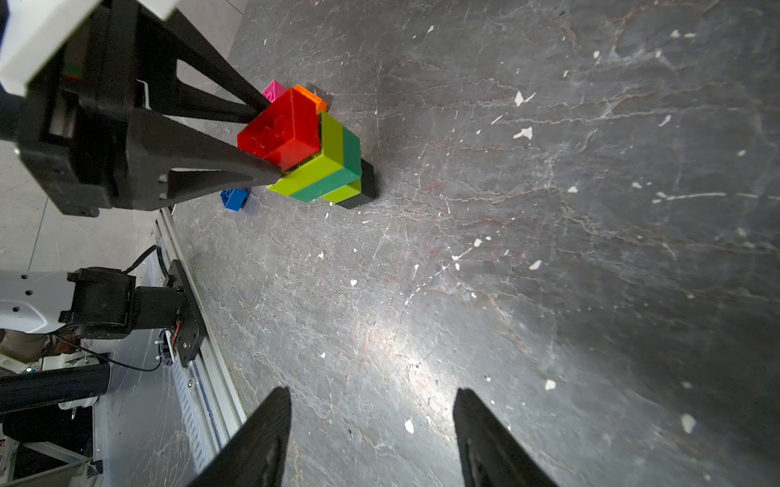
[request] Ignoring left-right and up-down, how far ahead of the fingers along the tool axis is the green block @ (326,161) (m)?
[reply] 0.12
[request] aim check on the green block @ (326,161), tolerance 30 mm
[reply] nope
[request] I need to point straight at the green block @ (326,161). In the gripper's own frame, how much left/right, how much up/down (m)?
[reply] left: 0.04, then up: 0.05
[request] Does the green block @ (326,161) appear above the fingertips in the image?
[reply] yep
